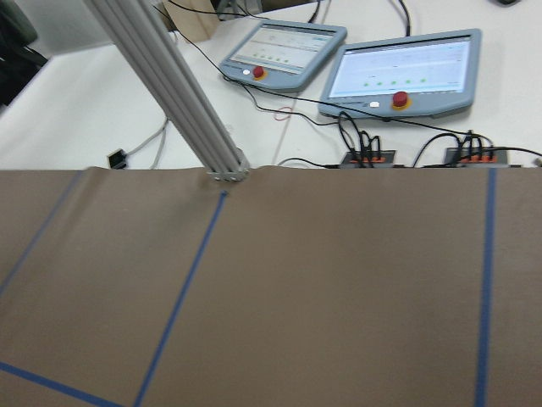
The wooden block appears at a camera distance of one hundred seventeen centimetres.
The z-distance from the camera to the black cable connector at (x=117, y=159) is ninety-eight centimetres.
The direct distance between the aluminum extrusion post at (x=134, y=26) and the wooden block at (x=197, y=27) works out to seventy-nine centimetres.
